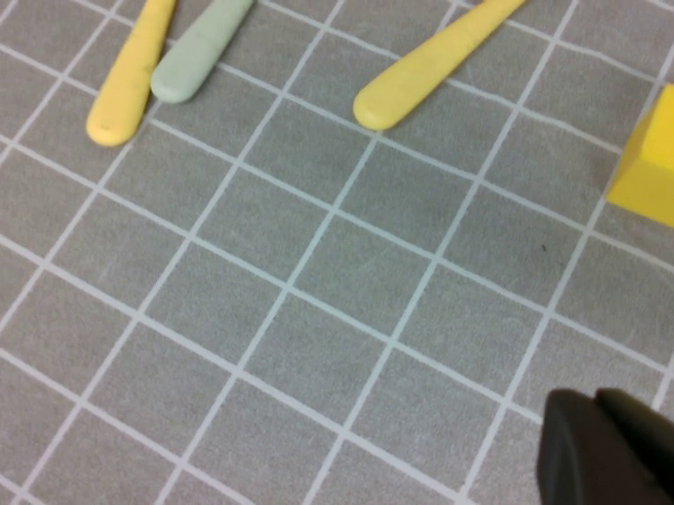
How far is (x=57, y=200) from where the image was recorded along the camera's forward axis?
10.73 inches

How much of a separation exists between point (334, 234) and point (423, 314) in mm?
49

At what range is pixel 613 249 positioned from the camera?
0.25 m

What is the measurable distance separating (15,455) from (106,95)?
5.96 inches

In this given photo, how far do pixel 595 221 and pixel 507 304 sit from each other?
0.164ft

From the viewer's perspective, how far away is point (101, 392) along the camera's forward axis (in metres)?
0.25

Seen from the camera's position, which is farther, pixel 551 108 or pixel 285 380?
pixel 551 108

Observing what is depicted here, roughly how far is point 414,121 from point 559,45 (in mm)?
73

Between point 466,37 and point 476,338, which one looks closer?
point 476,338

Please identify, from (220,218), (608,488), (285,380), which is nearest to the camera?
(608,488)

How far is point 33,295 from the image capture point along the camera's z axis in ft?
0.85

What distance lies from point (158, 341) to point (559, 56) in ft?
0.68

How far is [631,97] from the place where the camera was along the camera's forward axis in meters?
0.27

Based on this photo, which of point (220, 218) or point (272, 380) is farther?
point (220, 218)

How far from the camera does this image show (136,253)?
26.3 cm

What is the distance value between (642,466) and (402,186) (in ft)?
0.61

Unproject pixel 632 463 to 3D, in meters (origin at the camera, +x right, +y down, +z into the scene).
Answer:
(0.041, 0.027, 0.089)

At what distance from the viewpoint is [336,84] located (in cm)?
28.1

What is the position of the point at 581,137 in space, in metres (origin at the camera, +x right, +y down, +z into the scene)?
(0.102, -0.054, 0.266)

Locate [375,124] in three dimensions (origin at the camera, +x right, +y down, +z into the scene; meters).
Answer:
(0.017, -0.060, 0.267)

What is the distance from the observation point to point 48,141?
0.924ft

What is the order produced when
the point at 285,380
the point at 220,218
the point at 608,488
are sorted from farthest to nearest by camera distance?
the point at 220,218 > the point at 285,380 > the point at 608,488

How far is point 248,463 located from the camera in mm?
235
